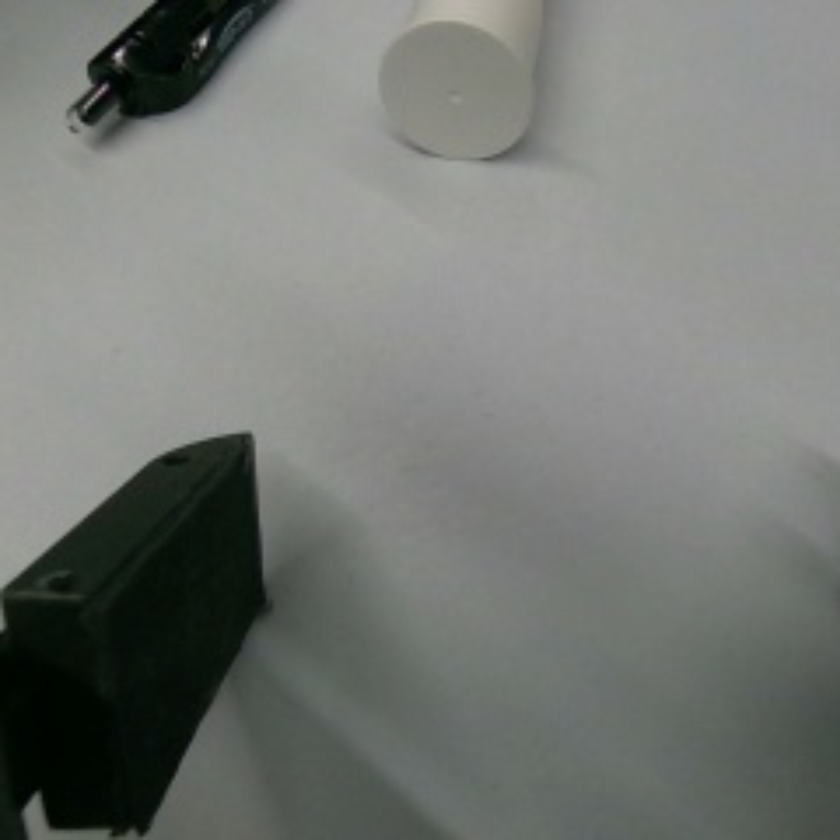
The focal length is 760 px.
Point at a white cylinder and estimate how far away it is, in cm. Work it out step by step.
Location: (460, 61)
Edges: (383, 78), (533, 78)
Size in the image = 533 - 383 = 150 px
Real size ≈ 2.5 cm
Distance from the camera = focal length × real size / size in the image = 760 × 2.5 / 150 = 12.7 cm
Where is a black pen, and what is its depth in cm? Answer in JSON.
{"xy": [152, 68], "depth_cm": 14.1}
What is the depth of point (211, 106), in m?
0.148
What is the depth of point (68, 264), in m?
0.119
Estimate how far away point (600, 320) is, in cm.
12.2
